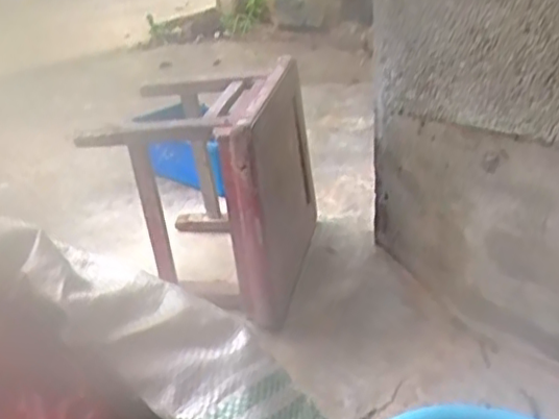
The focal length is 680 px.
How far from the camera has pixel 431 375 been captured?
1224 millimetres

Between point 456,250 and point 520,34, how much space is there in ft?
1.39

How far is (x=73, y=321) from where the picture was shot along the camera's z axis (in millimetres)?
420

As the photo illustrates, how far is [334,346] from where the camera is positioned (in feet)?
4.03

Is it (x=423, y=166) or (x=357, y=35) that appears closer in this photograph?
(x=423, y=166)

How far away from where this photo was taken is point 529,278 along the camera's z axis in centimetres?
117.4

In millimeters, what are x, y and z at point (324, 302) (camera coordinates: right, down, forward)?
(84, 174, 1278)

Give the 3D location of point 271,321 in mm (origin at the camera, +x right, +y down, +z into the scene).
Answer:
(-14, 196, 1194)

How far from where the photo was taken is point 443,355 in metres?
1.26

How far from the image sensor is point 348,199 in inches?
60.08

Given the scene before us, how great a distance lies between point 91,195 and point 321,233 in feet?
2.19

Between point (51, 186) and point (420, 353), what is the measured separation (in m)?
1.10

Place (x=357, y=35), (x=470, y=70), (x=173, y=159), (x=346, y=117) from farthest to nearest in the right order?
(x=357, y=35)
(x=346, y=117)
(x=173, y=159)
(x=470, y=70)

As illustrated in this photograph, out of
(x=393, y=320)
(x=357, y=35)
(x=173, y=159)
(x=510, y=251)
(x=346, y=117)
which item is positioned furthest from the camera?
(x=357, y=35)

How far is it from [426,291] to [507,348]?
6.84 inches

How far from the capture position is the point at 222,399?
41.3cm

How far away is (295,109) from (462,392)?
596mm

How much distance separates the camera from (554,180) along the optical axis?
3.481 ft

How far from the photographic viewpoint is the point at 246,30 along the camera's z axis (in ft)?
8.79

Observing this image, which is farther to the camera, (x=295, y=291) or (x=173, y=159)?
(x=173, y=159)

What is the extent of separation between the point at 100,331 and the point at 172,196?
1.19 meters

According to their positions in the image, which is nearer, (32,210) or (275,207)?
(275,207)

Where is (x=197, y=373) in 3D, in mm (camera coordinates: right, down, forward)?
(-51, 101, 421)
